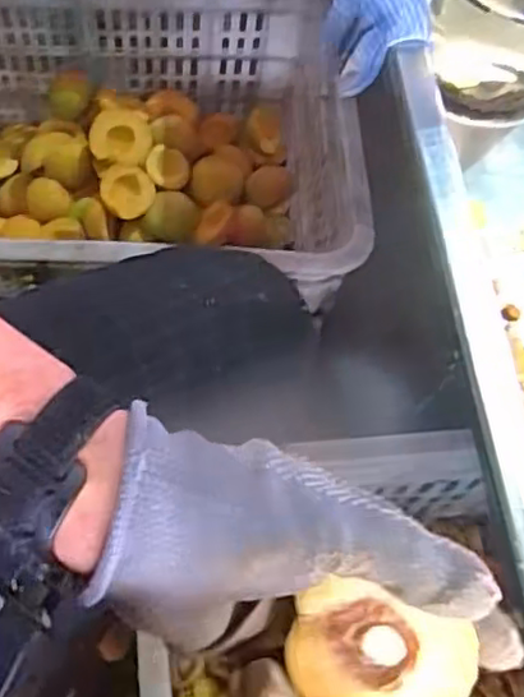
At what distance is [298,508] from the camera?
0.885ft

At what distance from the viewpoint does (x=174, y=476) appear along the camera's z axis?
0.27m

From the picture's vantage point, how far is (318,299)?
65.5cm

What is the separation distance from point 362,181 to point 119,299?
0.882 feet

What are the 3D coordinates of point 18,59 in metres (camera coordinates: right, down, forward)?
(-0.284, -0.335, 0.797)

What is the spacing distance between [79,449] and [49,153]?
0.61m

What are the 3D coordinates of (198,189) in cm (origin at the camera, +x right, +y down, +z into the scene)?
(-7.0, -17.7, 80.9)

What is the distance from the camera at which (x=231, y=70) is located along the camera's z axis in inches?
32.55

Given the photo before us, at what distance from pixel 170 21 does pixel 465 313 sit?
52.9 centimetres

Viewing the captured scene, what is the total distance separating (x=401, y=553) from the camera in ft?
0.89

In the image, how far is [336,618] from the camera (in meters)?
0.29

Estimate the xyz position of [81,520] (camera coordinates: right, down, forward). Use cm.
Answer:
(-6.3, 5.6, 27.1)

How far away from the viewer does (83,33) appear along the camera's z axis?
76.8 cm

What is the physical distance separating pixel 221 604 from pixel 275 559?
0.098 feet

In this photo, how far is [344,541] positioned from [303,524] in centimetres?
1.3

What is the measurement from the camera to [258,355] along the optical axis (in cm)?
43.5

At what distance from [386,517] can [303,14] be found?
2.066 feet

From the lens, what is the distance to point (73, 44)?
78.3 cm
